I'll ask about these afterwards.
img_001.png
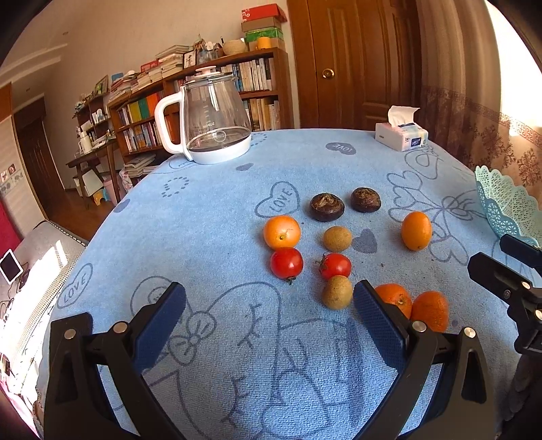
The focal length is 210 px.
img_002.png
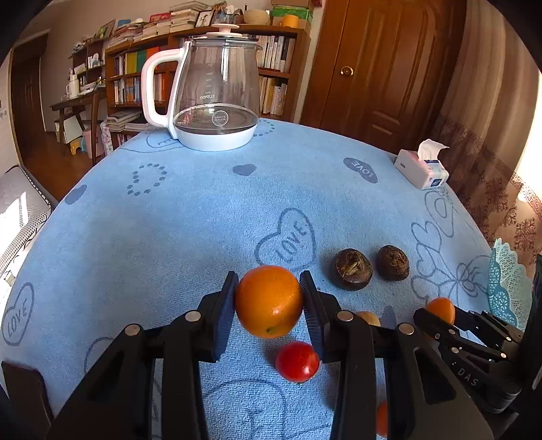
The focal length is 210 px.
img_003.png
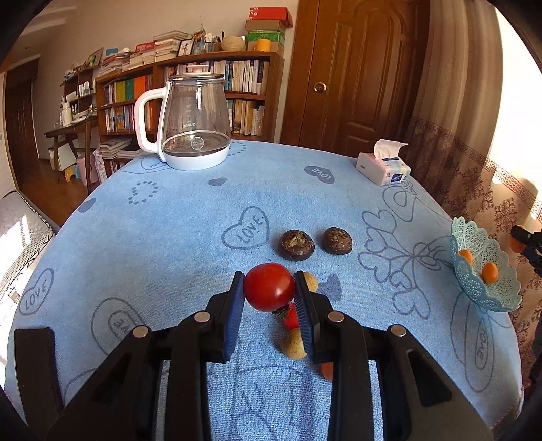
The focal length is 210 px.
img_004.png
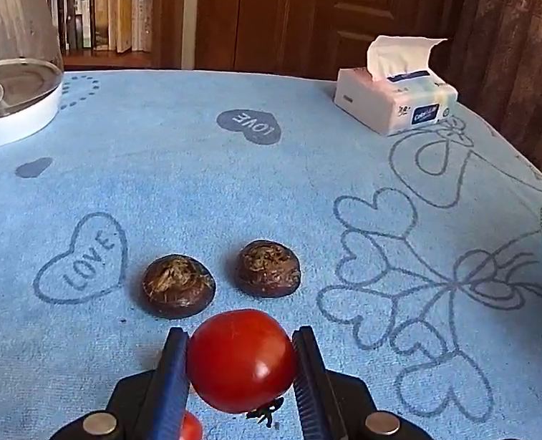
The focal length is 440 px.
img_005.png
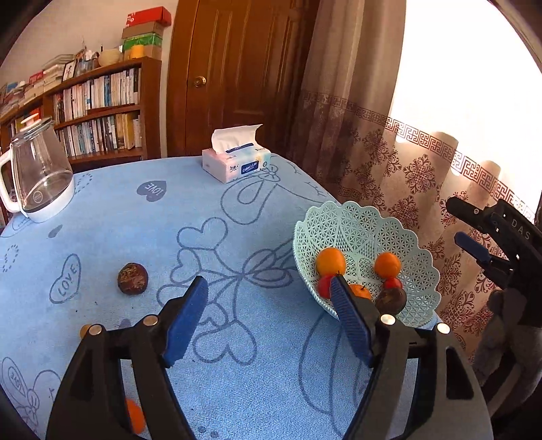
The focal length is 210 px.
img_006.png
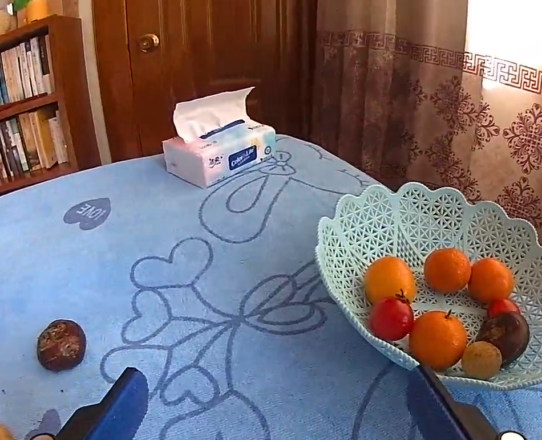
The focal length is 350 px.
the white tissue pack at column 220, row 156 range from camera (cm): 42.3
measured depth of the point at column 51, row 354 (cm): 19.1
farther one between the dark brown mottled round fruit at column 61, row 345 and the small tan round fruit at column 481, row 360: dark brown mottled round fruit
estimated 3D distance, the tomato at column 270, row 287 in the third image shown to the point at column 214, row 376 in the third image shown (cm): 10.0
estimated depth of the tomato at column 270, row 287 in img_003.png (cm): 10.7
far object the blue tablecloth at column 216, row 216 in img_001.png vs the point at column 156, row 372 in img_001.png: blue tablecloth at column 216, row 216 in img_001.png
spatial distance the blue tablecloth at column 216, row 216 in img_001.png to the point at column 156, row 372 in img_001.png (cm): 19.9
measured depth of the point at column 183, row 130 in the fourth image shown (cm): 41.4
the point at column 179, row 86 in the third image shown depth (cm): 29.4
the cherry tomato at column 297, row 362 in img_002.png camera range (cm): 10.8
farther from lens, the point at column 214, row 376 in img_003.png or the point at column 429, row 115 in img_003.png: point at column 429, row 115 in img_003.png
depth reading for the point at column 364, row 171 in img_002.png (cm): 33.9
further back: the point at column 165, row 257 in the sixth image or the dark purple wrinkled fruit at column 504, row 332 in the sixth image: point at column 165, row 257 in the sixth image
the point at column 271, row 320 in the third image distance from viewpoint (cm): 18.0
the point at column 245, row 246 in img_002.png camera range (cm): 19.1
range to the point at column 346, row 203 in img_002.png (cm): 26.1
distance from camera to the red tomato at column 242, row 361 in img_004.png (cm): 10.6
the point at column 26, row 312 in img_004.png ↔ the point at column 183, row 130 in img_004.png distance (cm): 24.4
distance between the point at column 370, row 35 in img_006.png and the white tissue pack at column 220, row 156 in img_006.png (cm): 67.2
